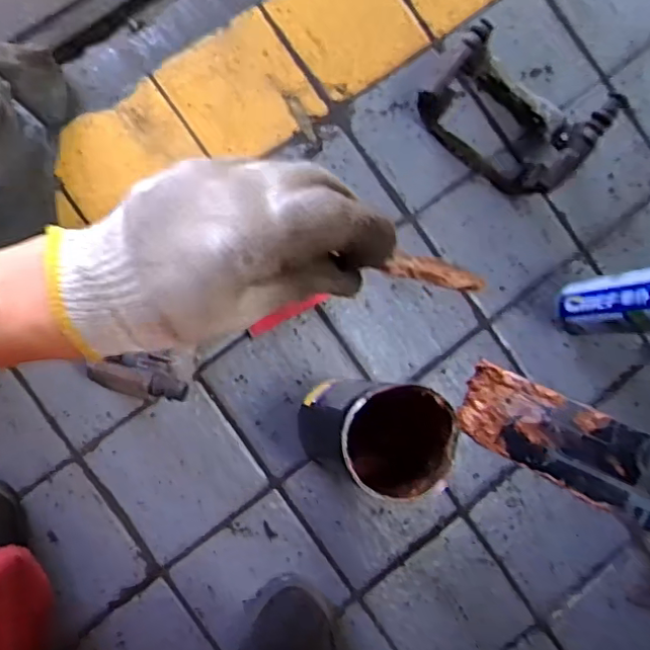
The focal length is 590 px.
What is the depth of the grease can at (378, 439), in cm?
57.9
